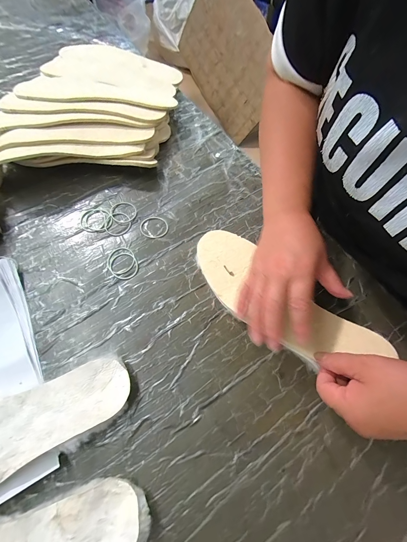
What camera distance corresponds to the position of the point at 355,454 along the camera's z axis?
0.923ft

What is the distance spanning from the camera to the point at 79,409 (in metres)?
0.28

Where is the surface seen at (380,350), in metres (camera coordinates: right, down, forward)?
(0.199, 0.090, 0.282)

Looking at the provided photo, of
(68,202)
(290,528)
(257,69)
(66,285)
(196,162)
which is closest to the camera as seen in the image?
(290,528)

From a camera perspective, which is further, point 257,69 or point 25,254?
point 257,69

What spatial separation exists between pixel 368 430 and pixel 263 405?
4.31 inches

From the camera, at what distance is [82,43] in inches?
21.88

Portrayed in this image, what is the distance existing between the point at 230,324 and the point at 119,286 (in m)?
0.16

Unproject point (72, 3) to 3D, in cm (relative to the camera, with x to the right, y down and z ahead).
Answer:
(-32.8, -67.3, 62.9)

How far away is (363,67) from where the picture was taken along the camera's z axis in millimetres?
194

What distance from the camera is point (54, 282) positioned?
352mm

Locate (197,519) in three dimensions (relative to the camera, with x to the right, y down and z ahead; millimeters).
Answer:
(-6, 254, 255)

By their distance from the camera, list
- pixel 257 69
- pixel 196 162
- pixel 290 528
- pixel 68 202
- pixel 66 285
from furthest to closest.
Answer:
pixel 257 69, pixel 196 162, pixel 68 202, pixel 66 285, pixel 290 528

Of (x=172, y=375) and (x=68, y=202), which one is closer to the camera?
(x=172, y=375)

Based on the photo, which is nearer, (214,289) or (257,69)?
(214,289)

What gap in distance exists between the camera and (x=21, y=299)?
0.33 metres

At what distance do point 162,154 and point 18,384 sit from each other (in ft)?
1.34

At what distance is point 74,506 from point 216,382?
18.0 cm

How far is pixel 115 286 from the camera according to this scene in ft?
1.16

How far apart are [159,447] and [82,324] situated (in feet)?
0.57

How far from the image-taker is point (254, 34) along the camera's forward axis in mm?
1299

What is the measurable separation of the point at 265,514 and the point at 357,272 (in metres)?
0.32

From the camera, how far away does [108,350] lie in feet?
1.05
